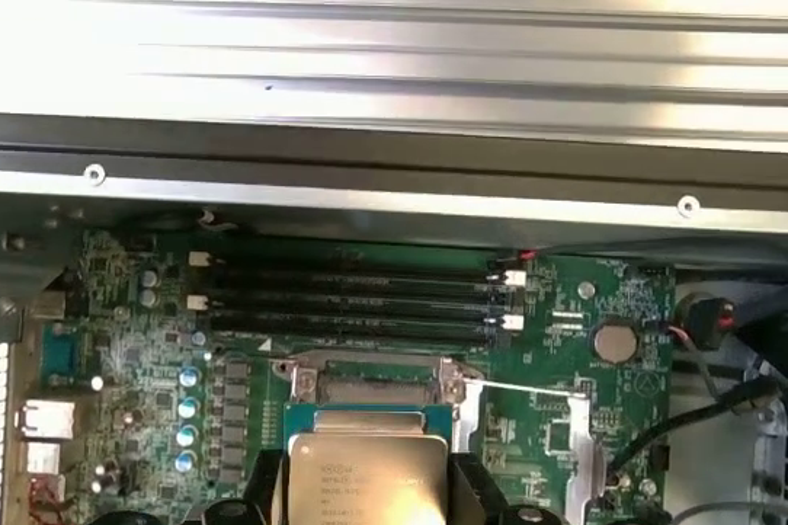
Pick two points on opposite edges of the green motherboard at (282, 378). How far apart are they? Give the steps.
Real span ≈ 31.2 cm
Edges: (41, 378), (668, 378)
Span in pixels = 668 − 41 = 627 px
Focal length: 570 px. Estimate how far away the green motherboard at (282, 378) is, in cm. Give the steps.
Distance from the camera = focal length × real span / span in pixels = 570 × 31.2 / 627 = 28.4 cm
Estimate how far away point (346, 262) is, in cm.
28.6
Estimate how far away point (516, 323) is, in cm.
26.6
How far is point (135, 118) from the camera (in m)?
0.14
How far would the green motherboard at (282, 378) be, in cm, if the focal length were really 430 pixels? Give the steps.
Distance from the camera = focal length × real span / span in pixels = 430 × 31.2 / 627 = 21.4 cm
